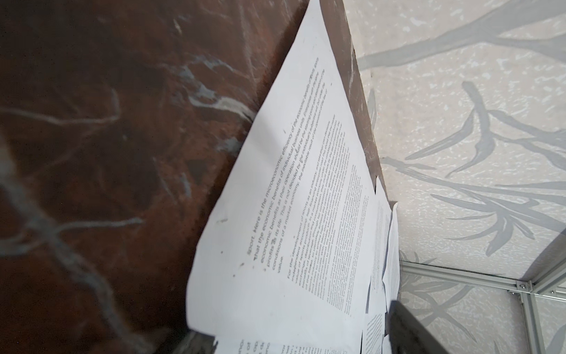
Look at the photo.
Tell me how far into the scene point (132, 100) sits, measured from the camera. Give it in cm.
7.6 centimeters.
Tell me how far into the scene point (440, 294) sits, measured from the camera. Give it in cm.
79.1 centimeters.
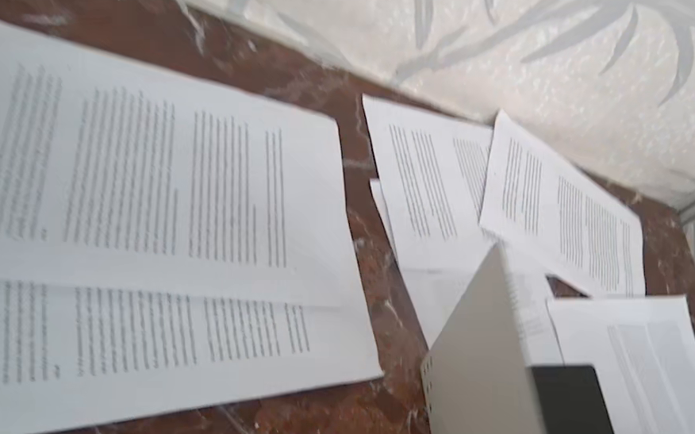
Tell me how far into the scene point (309, 309) sits, measured from the camera. Give it in cm.
47.5 centimeters.
Tell me how far into the scene point (0, 96) sits, measured from the camera. Give it in cm.
45.6 centimeters.
